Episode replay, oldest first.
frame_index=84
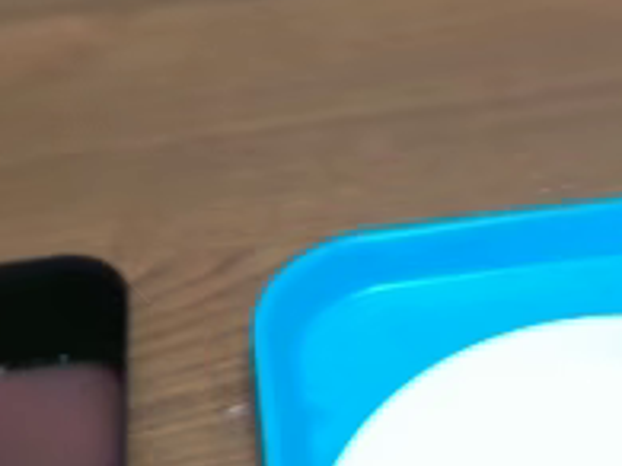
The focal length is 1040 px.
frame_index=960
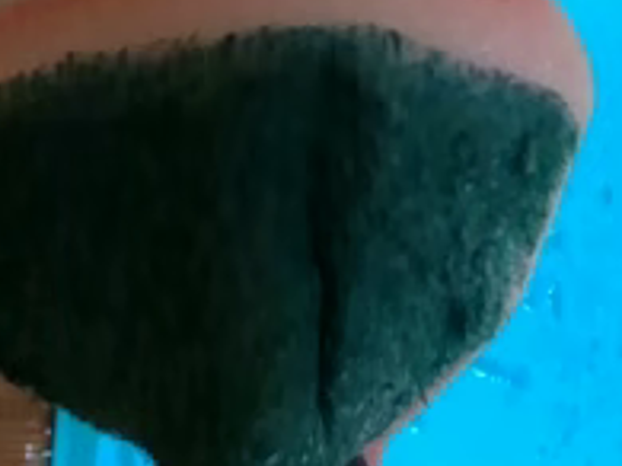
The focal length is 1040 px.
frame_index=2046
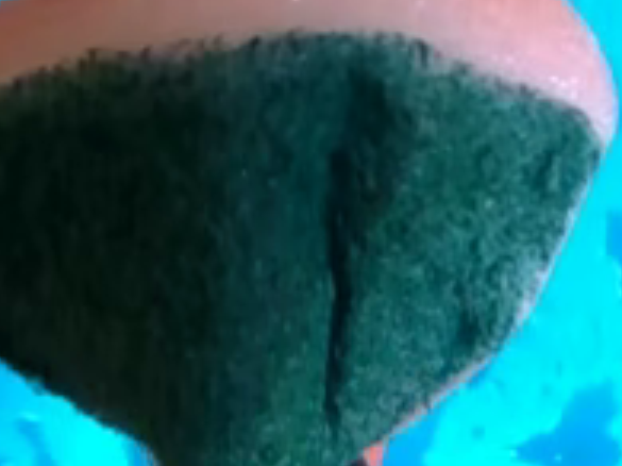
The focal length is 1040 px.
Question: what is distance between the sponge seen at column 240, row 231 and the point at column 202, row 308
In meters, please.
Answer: About 0.006 m

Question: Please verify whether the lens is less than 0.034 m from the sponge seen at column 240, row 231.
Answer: No

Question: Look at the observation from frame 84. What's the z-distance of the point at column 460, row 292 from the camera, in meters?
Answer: About 0.373 m

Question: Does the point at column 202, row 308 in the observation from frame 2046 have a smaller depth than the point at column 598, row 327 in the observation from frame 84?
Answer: Yes

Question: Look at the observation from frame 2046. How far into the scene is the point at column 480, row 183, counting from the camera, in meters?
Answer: About 0.070 m

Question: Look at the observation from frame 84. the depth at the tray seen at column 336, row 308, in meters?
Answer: About 0.370 m

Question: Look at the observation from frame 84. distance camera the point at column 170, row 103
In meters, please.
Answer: About 0.501 m

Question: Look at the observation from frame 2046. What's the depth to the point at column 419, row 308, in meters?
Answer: About 0.073 m

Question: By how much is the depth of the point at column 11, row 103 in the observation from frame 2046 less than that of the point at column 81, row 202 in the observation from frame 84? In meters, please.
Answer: 0.374 m

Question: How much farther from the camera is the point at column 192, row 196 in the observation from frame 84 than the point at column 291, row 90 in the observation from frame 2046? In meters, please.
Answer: 0.372 m

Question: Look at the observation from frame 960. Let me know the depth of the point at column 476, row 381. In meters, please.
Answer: About 0.375 m

